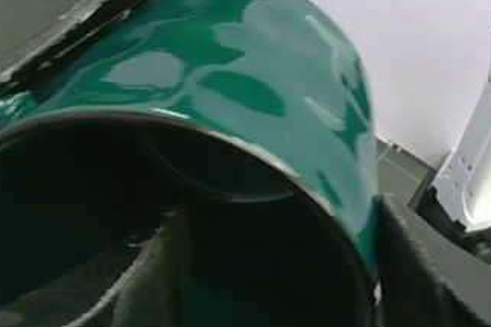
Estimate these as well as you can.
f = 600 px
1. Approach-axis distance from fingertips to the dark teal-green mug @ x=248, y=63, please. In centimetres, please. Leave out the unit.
0.8
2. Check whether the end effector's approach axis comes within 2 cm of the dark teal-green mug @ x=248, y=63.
no
